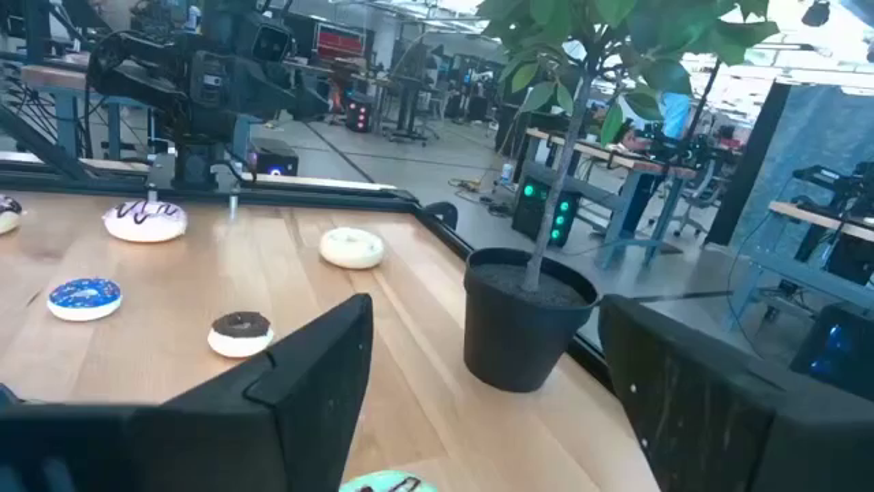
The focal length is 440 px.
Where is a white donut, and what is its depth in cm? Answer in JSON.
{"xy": [350, 246], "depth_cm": 57.1}
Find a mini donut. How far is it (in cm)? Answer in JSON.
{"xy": [241, 334], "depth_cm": 36.7}
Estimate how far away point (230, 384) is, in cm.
6.3
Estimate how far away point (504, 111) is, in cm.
529.8
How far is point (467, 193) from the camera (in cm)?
493.7
